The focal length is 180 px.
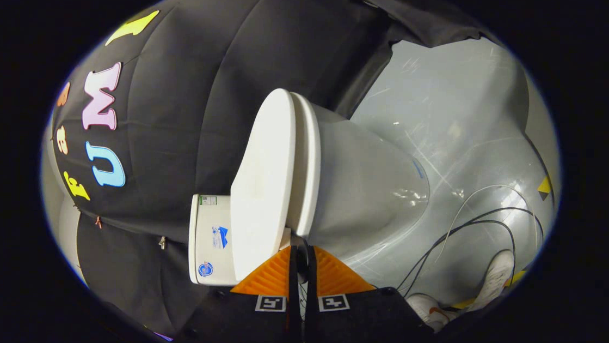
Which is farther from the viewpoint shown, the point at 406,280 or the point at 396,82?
the point at 396,82

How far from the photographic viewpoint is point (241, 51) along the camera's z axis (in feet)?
1.462

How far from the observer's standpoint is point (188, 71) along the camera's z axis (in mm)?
425

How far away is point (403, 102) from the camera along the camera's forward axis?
523 mm

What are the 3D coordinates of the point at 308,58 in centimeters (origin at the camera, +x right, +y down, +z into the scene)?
(1.5, -48.1, 53.3)

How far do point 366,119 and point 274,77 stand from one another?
40.6 cm

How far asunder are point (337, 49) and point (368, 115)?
33.9 centimetres

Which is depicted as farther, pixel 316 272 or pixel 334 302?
pixel 316 272

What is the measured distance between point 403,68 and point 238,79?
0.637 m

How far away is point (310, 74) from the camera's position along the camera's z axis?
58.6 centimetres

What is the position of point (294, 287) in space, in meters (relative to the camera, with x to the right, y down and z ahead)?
(-0.005, 0.073, 0.079)

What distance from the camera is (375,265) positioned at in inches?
17.84

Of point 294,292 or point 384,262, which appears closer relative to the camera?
point 294,292

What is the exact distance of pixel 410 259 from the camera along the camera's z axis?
1.222 feet

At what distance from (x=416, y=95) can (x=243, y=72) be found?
0.607 metres

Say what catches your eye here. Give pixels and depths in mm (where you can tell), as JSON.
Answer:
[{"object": "bowl", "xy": [370, 192]}, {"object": "glossy grey floor", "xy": [450, 116]}, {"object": "tank", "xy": [211, 242], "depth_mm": 435}, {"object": "seat", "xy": [307, 165]}]

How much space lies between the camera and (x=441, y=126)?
0.402m

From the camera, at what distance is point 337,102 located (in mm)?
707
